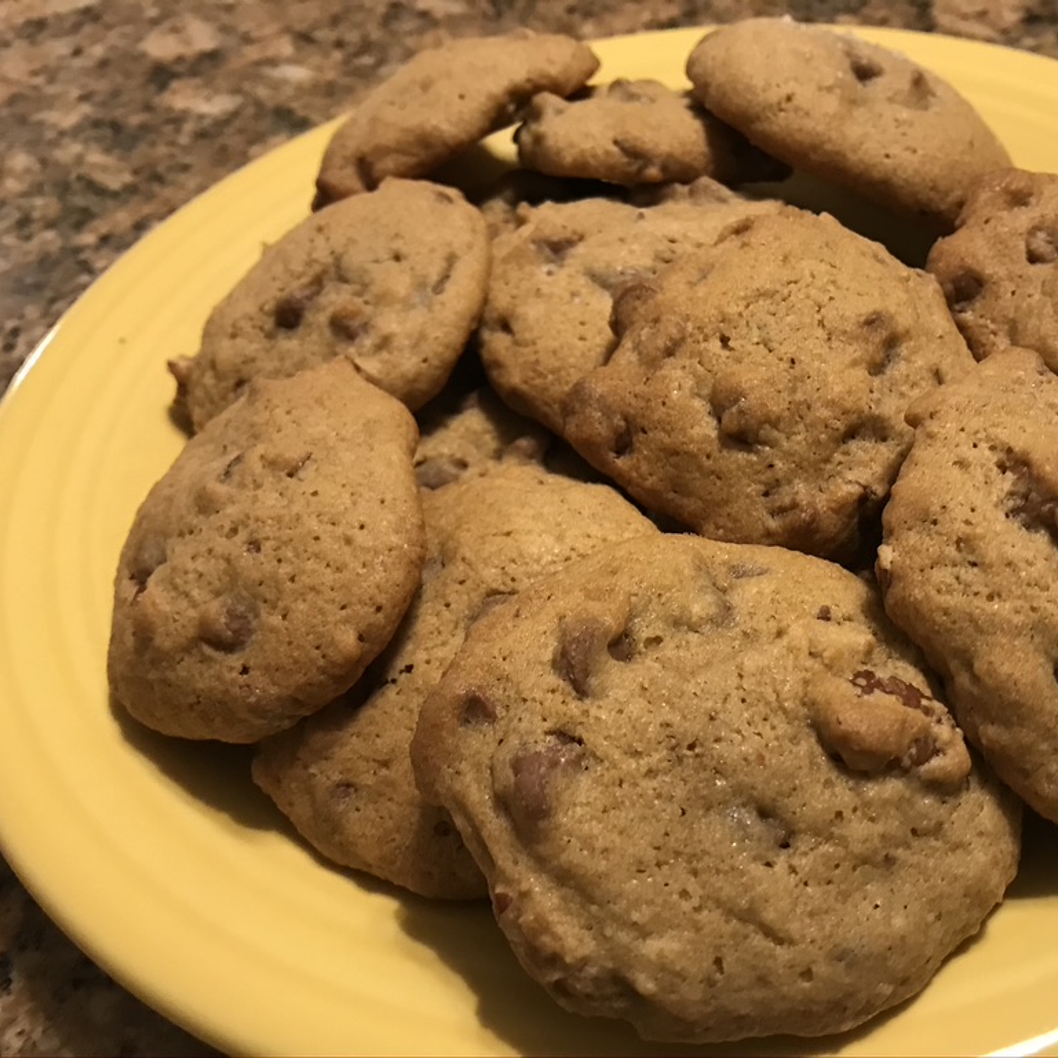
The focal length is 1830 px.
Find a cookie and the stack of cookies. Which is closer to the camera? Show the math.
Cookie: at (714, 790), depth ≈ 23.1 cm
Stack of cookies: at (726, 511), depth ≈ 26.4 cm
Compare the depths: 23.1 < 26.4
Closer to the camera: cookie
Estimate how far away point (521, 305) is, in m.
0.292
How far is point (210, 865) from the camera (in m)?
0.254
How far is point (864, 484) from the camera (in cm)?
26.1
